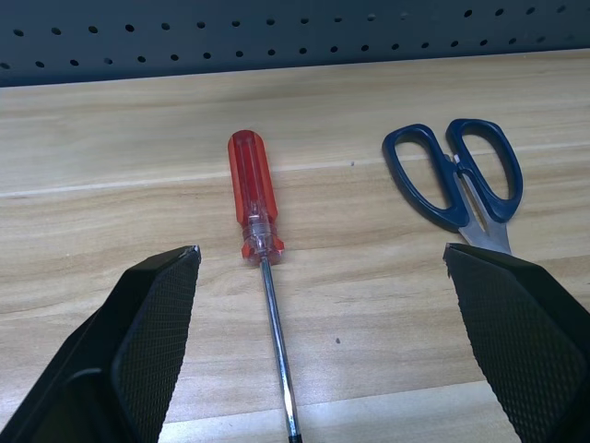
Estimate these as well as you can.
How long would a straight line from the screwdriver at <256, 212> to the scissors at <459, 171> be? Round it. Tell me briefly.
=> About 0.14 m.
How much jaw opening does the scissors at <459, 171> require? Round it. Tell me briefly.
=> 0.09 m or so.
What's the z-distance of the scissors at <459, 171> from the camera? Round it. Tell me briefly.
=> About 0.24 m.
